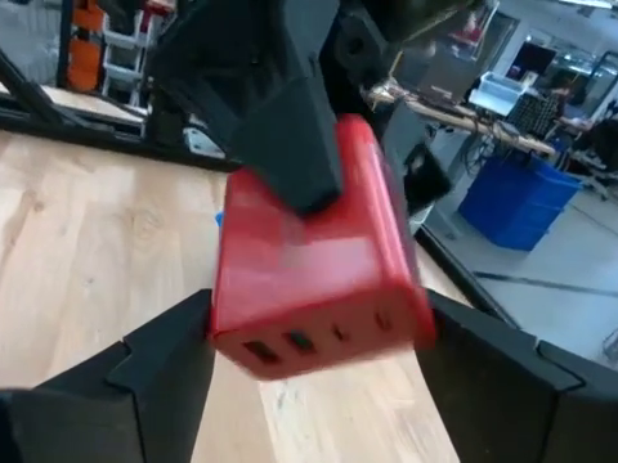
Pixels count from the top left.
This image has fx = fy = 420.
Q: Which is at a greater distance from the camera, pixel (334,344) or pixel (604,174)? Use a full sentence.
A: Between pixel (334,344) and pixel (604,174), the greater distance from the camera belongs to pixel (604,174).
Q: Estimate the true distance between the red block at (308,269) and pixel (334,344). Use a full sentence.
A: The actual distance between the red block at (308,269) and pixel (334,344) is close to 0.7 inches.
Q: What's the distance from my viewpoint to the red block at (308,269)? Use a full sentence.
A: The red block at (308,269) sits 3.5 inches from the camera.
Q: What depth would a depth sensor at the camera report for pixel (451,234)? Use a full sentence.
A: Pixel (451,234) sits 121.7 inches from the camera.
Q: How far is pixel (582,377) from where the picture was taken? Use a full sentence.
A: The distance from the camera to pixel (582,377) comes out to 2.5 inches.
Q: Tell me whether pixel (300,181) is closer to the camera than pixel (616,34). (yes/no)
A: Yes.
Q: distance between pixel (616,34) and pixel (300,181)? Use a full sentence.
A: Pixel (616,34) and pixel (300,181) sit about 239.3 inches from each other.
